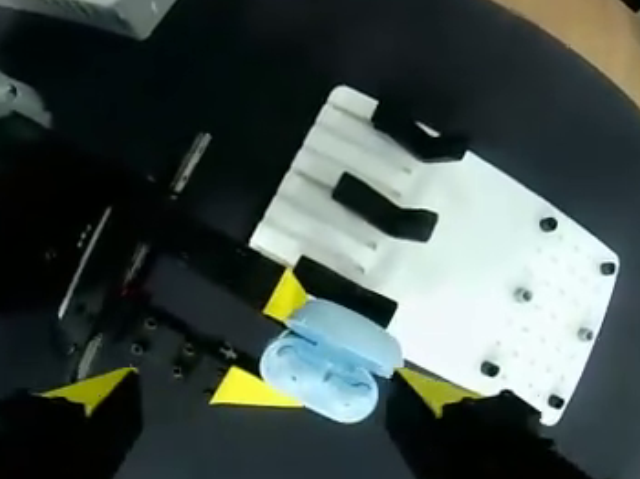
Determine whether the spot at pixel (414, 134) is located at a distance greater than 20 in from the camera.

no

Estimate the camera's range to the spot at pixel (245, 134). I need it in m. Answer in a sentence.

The distance from the camera to the spot at pixel (245, 134) is 0.278 m.

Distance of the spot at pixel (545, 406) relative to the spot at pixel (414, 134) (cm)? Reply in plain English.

Straight-line distance, the spot at pixel (414, 134) to the spot at pixel (545, 406): 24.4 cm.

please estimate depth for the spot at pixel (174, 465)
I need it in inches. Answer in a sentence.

The camera sees the spot at pixel (174, 465) at a depth of 9.8 in.

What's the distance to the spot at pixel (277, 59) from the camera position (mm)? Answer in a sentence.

Looking through the camera, the spot at pixel (277, 59) is about 286 mm away.

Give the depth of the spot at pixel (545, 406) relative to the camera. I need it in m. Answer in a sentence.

The distance from the camera to the spot at pixel (545, 406) is 0.260 m.

